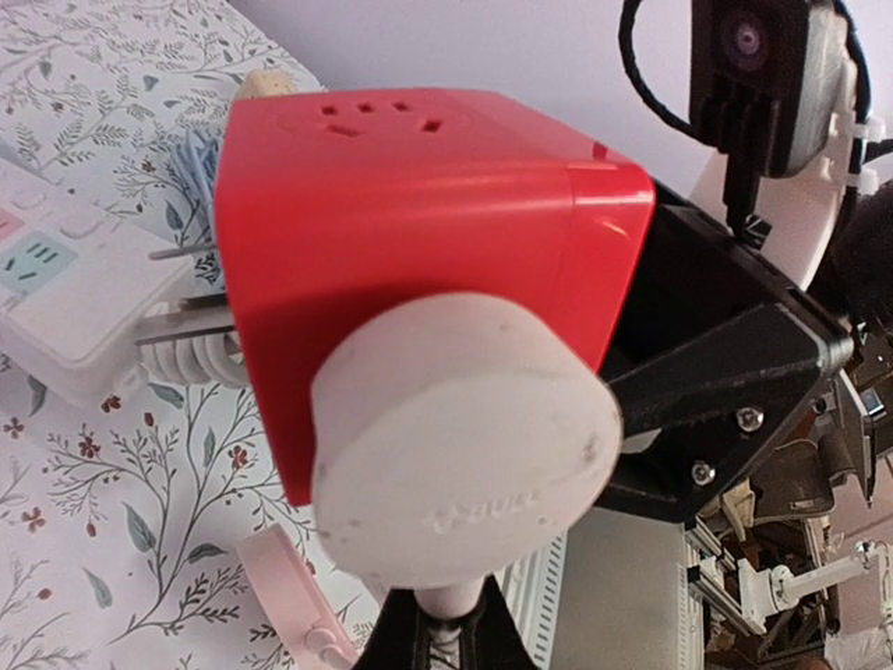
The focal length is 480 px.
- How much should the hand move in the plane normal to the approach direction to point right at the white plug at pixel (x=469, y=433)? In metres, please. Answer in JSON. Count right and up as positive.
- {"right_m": 0.002, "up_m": 0.059}
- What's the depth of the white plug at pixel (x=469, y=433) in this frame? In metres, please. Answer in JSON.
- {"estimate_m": 0.045}
